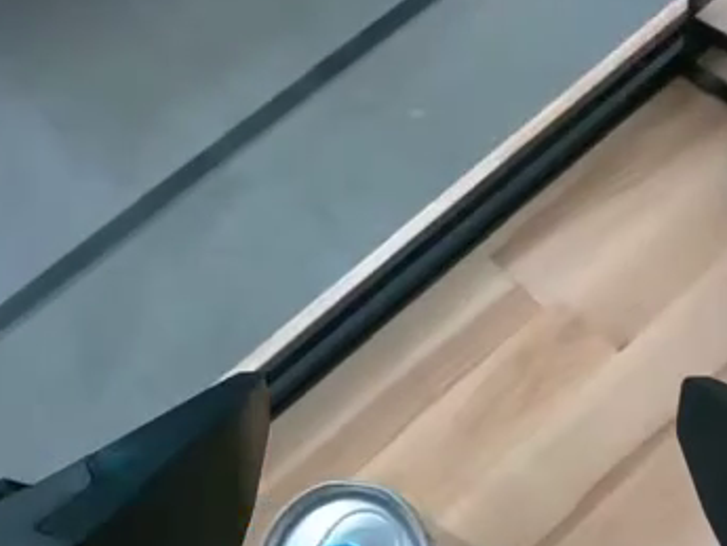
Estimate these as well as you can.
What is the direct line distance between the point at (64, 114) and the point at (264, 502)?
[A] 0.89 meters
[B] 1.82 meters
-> [B] 1.82 meters
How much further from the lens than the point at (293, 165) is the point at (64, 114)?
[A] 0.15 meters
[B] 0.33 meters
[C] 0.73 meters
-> [B] 0.33 meters
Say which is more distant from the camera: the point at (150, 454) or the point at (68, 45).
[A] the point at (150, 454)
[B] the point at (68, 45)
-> [B] the point at (68, 45)
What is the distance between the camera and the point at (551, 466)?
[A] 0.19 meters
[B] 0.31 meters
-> [B] 0.31 meters
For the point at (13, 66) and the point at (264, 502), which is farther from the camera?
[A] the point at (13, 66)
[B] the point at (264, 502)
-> [A] the point at (13, 66)
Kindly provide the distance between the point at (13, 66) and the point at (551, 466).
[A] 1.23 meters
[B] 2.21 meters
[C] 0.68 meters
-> [B] 2.21 meters
